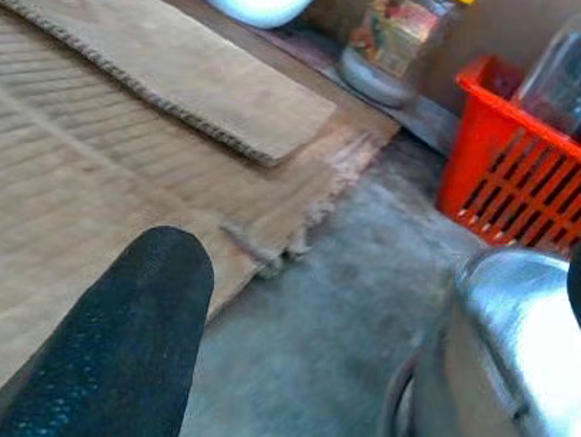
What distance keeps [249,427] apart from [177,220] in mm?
83

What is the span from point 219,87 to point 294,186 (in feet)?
0.296

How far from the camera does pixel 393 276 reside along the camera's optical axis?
0.271 metres

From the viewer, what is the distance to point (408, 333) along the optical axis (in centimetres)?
23.7

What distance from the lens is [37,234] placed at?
7.02 inches

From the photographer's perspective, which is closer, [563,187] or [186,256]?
[186,256]

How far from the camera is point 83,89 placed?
0.268m

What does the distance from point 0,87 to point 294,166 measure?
0.440 feet

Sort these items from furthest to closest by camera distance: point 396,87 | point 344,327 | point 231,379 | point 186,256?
point 396,87 > point 344,327 > point 231,379 > point 186,256

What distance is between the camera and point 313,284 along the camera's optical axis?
234 mm

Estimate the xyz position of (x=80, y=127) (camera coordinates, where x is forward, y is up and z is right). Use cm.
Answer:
(24.0, 3.7, -8.4)

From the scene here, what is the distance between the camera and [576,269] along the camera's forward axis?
0.309ft

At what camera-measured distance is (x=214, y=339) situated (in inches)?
7.27

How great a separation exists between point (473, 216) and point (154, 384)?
314mm

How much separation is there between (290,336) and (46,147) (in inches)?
4.40

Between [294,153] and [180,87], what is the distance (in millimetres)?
68

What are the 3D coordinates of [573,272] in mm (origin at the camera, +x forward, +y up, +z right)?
(95, -9, 48)

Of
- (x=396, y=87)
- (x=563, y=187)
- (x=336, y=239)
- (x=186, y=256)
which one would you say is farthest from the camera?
(x=396, y=87)

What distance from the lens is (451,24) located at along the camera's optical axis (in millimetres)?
466

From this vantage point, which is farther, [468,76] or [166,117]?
[468,76]

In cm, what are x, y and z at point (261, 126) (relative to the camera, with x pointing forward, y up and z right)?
(31.6, 5.0, -1.5)

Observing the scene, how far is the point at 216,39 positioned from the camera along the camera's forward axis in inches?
15.12
